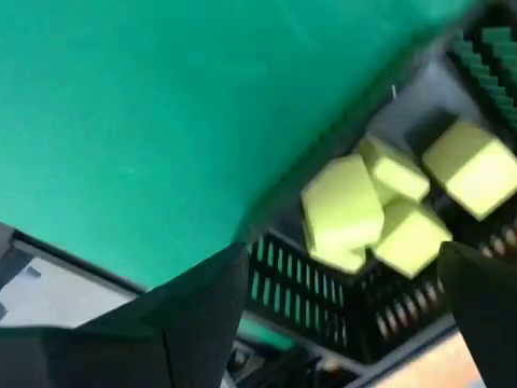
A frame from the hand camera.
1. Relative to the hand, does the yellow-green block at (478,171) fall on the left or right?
Hmm, right.
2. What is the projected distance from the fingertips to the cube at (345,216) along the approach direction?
52 millimetres or so.
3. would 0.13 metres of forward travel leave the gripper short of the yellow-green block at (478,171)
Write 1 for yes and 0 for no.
0
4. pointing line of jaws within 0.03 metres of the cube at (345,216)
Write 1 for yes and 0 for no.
1
